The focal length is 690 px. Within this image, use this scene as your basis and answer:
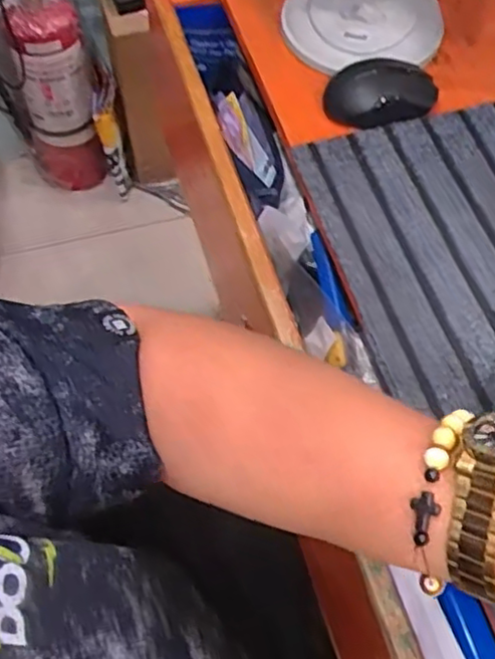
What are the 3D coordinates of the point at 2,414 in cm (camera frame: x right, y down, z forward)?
(-10.8, 3.7, 30.0)

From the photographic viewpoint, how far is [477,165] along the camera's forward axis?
1.990ft

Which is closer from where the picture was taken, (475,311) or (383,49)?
(475,311)

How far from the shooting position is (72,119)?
156.1cm

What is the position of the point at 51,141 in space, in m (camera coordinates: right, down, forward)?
(-0.464, -0.445, 1.636)

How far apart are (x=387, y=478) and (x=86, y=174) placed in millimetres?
1557

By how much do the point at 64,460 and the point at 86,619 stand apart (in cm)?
7.4

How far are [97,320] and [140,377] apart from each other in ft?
0.136

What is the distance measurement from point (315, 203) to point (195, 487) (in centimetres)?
29.7

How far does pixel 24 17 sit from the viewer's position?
1372mm

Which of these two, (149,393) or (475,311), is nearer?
(149,393)

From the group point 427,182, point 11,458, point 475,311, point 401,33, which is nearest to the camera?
point 11,458

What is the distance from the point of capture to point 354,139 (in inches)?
24.37

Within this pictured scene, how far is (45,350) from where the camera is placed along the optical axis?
1.091ft

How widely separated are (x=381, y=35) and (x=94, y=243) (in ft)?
3.658

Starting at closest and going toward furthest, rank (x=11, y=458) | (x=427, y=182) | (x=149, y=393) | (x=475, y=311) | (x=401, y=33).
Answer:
(x=11, y=458) < (x=149, y=393) < (x=475, y=311) < (x=427, y=182) < (x=401, y=33)

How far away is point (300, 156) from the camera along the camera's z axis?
1.988 ft

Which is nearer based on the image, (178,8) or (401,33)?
(401,33)

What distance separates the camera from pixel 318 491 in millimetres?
299

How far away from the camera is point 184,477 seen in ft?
1.211

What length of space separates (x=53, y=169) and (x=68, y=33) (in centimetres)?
36.3

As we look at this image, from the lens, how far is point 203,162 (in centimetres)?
161.8

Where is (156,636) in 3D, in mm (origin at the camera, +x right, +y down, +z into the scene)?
(-49, 164, 361)
